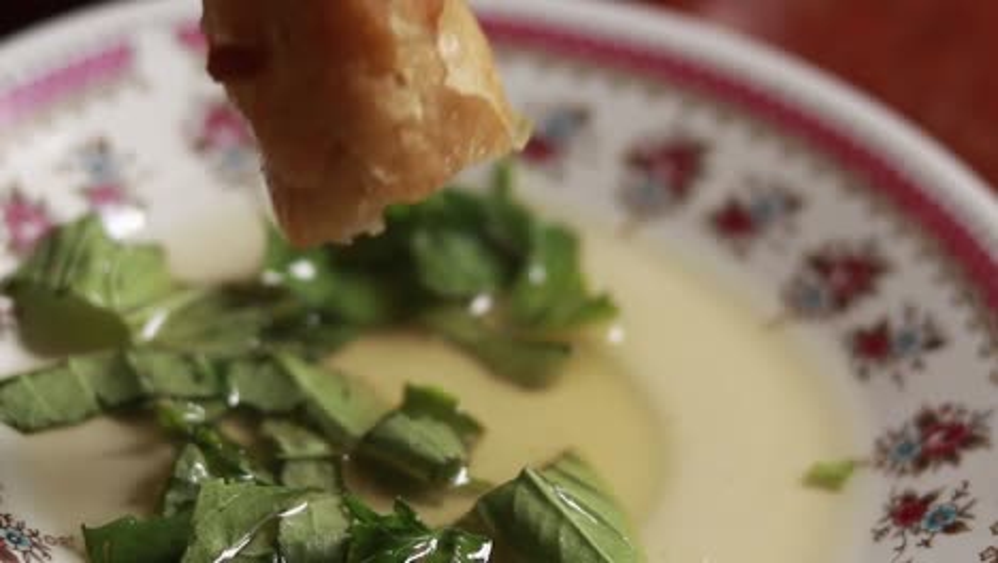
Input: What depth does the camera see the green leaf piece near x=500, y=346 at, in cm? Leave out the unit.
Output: 38.6
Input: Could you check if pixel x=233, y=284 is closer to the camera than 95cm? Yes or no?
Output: Yes.
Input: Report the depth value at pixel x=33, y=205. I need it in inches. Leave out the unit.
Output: 15.9
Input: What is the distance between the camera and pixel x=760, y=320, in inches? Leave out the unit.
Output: 15.9
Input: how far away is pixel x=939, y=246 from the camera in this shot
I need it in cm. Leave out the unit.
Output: 39.2
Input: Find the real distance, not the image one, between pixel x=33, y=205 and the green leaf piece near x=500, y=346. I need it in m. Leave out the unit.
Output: 0.092
